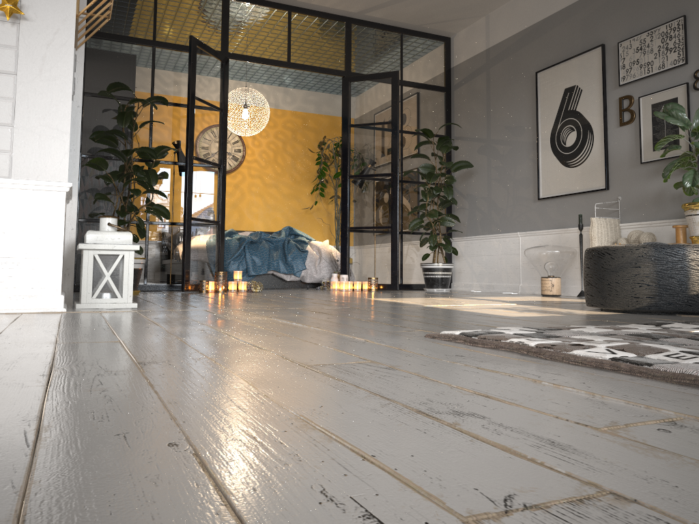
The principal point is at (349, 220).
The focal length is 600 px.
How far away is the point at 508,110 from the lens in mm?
6181

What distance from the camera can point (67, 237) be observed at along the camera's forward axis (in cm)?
331

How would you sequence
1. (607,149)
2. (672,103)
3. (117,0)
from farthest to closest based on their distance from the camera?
(117,0), (607,149), (672,103)

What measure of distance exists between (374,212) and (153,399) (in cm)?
549

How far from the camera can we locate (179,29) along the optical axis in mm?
5877

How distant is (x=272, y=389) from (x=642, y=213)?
14.4 feet

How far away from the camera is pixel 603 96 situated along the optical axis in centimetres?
504

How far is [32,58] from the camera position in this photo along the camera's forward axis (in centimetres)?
277

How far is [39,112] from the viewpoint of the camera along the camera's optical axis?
277 centimetres

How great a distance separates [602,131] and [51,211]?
4212 mm

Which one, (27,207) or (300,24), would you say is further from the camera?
(300,24)

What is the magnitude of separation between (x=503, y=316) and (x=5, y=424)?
2229 millimetres

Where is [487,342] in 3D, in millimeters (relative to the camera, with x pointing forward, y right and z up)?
(1550, 355, -314)

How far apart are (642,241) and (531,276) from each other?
1430 mm

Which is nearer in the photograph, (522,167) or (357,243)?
(522,167)

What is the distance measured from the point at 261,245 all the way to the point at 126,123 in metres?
2.09

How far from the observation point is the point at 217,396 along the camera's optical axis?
94 centimetres

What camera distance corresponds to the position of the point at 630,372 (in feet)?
3.77

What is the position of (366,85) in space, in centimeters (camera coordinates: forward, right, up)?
(649, 19, 145)

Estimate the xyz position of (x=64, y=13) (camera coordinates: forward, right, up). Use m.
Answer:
(2.84, -1.34, 0.97)

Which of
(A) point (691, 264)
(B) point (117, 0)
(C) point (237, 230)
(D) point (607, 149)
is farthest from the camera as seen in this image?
(C) point (237, 230)

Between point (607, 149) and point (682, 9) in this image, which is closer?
point (682, 9)

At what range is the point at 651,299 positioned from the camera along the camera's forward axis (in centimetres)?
288
